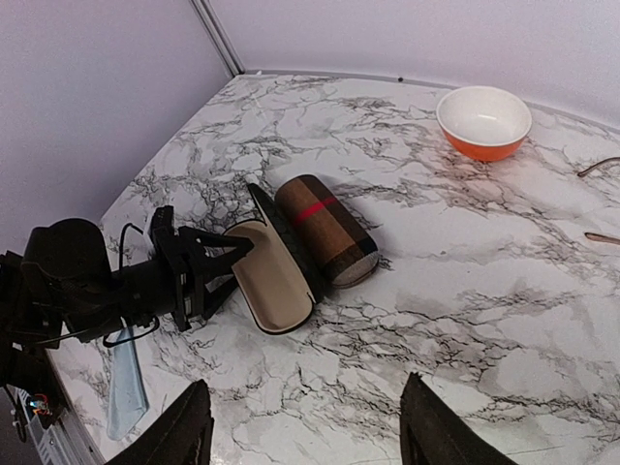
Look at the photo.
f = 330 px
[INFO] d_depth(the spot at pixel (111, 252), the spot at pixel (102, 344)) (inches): 4
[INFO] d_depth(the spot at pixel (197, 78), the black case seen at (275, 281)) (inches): 14
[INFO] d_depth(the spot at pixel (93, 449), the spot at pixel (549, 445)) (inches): 5
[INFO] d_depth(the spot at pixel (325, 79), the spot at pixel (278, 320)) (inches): 10
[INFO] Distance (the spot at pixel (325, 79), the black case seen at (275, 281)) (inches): 16
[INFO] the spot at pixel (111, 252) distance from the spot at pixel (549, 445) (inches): 25
